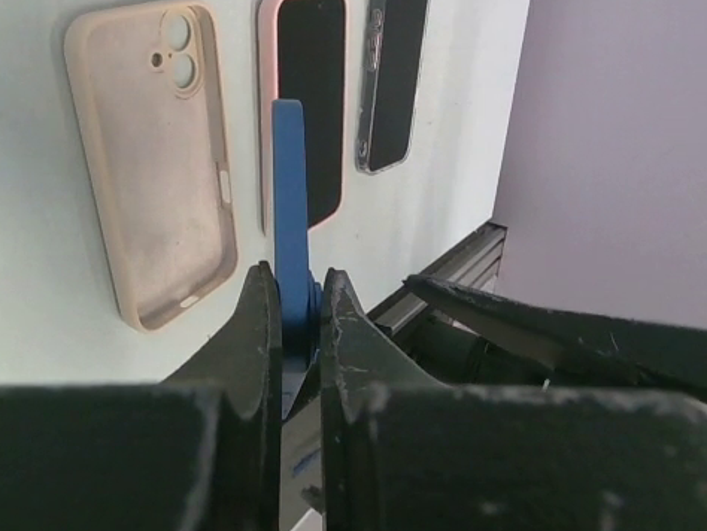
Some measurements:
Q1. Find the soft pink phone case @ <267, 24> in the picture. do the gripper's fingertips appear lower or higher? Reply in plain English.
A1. The gripper's fingertips are lower in the picture.

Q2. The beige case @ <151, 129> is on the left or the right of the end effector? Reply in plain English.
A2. From what I can see, left.

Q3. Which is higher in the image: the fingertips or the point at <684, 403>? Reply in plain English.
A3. The fingertips are higher in the image.

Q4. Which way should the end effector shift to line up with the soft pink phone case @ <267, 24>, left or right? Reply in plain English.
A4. Should be left.

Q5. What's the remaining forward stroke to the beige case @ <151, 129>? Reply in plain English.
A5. 117 mm in the pointing direction.

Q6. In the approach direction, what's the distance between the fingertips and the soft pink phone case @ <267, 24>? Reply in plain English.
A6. About 190 mm.

